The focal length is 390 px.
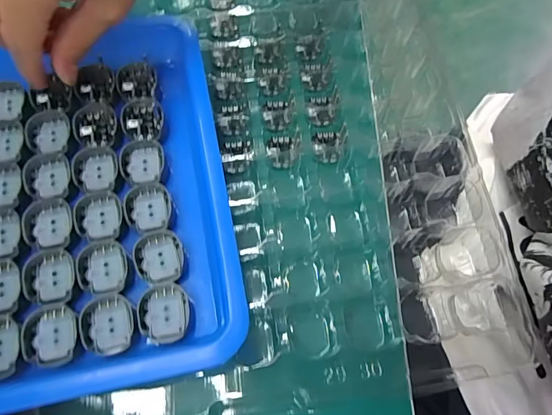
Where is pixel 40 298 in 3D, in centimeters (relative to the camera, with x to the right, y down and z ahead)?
(-11.9, 4.6, 19.7)

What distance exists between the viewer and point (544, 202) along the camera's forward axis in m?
0.297

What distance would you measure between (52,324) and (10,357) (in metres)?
0.022

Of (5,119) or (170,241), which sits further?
(5,119)

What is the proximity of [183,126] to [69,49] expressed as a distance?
71mm

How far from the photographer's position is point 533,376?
1.051 ft

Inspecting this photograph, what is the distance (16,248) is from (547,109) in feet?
1.147

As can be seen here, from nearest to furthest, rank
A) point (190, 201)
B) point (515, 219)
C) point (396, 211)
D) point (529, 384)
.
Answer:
point (190, 201) < point (396, 211) < point (529, 384) < point (515, 219)

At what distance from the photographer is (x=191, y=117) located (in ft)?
0.822

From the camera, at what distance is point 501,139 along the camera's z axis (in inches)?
13.54

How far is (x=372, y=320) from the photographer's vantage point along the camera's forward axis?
21.1 centimetres

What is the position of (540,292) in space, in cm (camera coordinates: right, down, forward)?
(19.6, 6.3, 28.9)

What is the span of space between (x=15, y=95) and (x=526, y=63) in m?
1.376

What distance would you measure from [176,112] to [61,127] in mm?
69

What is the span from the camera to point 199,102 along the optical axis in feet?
0.842

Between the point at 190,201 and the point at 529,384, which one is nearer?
the point at 190,201

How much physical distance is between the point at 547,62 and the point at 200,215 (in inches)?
53.61

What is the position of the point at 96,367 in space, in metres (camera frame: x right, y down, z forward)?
(-0.082, 0.073, 0.177)

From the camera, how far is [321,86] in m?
0.297

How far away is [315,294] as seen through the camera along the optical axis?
22.8cm

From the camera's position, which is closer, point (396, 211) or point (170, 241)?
point (170, 241)

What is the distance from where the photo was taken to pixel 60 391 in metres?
0.169

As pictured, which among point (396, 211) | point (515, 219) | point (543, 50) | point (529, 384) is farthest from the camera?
point (543, 50)
